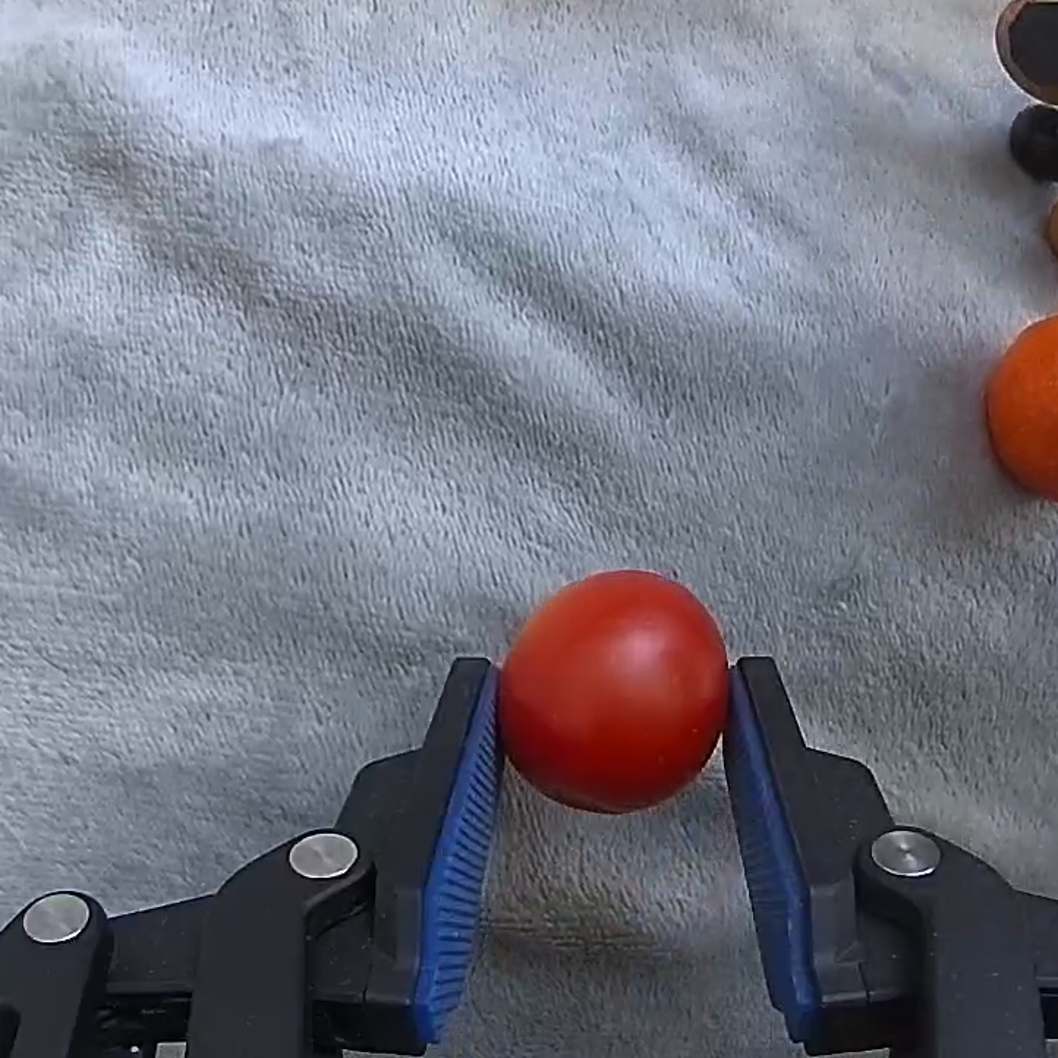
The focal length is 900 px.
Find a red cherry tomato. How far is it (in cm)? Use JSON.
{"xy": [611, 718], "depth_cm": 10.1}
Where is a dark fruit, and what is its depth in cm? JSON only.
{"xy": [1051, 142], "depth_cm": 20.0}
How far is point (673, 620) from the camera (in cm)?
10.9
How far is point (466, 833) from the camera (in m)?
0.09
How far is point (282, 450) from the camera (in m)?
0.14
